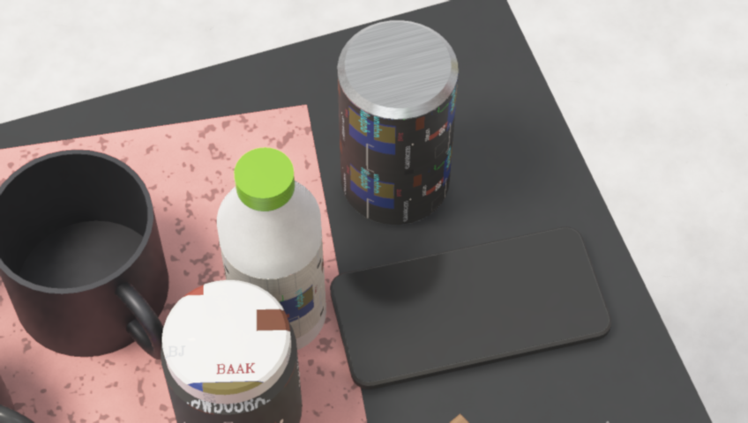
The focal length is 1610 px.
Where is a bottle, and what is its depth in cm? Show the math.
Position in the image: (275, 238)
Endpoints: (221, 252), (322, 245)
Size in the image = sqrt((322 - 221)^2 + (252 - 245)^2) = 101 px
Actual size ≈ 5.3 cm
Depth = focal length * actual size / size in the image = 1610 * 5.3 / 101 = 84.5 cm
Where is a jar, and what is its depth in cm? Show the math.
Position in the image: (231, 357)
Endpoints: (161, 351), (296, 351)
Size in the image = 296 - 161 = 135 px
Actual size ≈ 7.0 cm
Depth = focal length * actual size / size in the image = 1610 * 7.0 / 135 = 83.5 cm
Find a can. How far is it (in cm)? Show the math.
Position in the image: (396, 121)
Endpoints: (340, 124), (453, 121)
Size in the image = sqrt((453 - 340)^2 + (124 - 121)^2) = 113 px
Actual size ≈ 6.4 cm
Depth = focal length * actual size / size in the image = 1610 * 6.4 / 113 = 91.2 cm
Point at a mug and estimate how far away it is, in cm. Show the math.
Position in the image: (80, 244)
Endpoints: (84, 150), (84, 357)
Size in the image = 357 - 150 = 207 px
Actual size ≈ 11.8 cm
Depth = focal length * actual size / size in the image = 1610 * 11.8 / 207 = 91.8 cm
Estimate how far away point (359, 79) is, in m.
0.87
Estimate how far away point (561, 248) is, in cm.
94.5
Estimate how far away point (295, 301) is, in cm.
87.0
